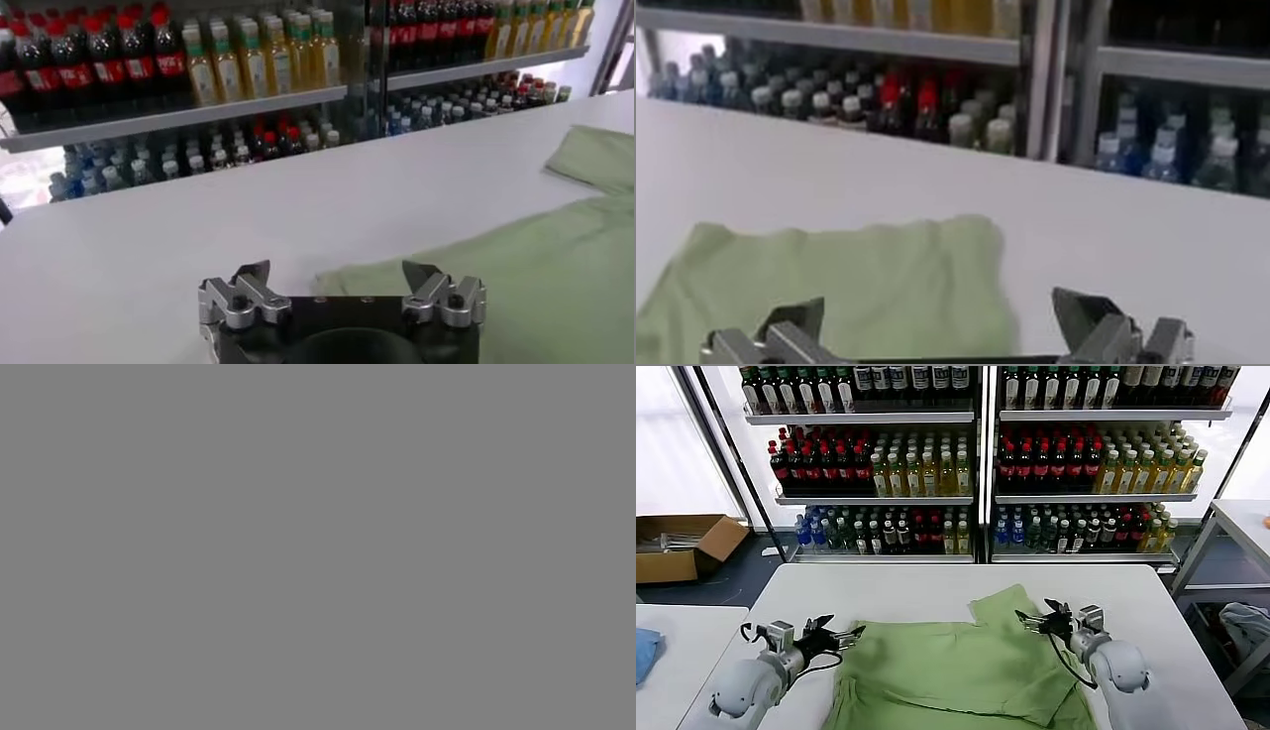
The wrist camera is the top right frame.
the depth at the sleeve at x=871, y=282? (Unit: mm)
Roughly 298mm.

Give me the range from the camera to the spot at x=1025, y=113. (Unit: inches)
Roughly 33.9in.

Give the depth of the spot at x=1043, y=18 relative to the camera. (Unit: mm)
Roughly 776mm.

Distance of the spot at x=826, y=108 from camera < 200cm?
Yes.

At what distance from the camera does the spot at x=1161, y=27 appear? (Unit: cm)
Roughly 83.5cm.

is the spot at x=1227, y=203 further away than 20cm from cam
Yes.

